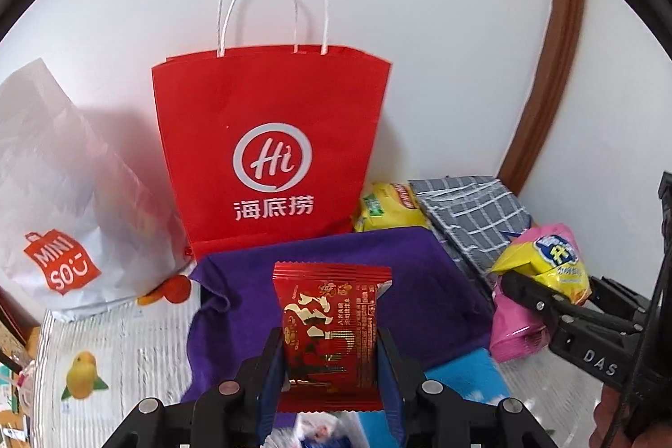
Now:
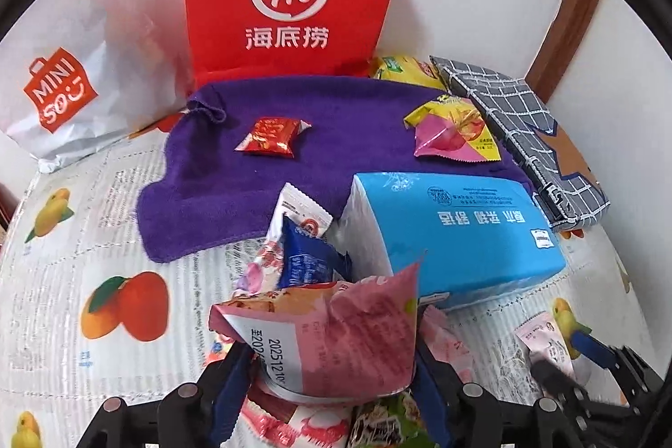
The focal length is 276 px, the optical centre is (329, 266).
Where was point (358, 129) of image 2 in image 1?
hidden
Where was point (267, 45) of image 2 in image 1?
[256, 216]
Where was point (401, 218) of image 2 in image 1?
[385, 433]
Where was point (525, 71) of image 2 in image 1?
[499, 160]
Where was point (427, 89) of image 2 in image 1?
[407, 229]
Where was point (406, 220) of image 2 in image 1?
[388, 434]
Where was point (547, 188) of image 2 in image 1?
hidden
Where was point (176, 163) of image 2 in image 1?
[203, 374]
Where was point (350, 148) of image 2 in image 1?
hidden
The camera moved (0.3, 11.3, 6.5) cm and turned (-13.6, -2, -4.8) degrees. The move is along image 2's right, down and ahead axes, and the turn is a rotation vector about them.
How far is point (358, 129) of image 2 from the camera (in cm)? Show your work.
Match in image 1: hidden, so can't triangulate
Depth ≈ 27.5 cm
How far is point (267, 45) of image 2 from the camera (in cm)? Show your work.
Match in image 1: (256, 216)
Lens distortion: too large to triangulate
Depth ≈ 23.4 cm
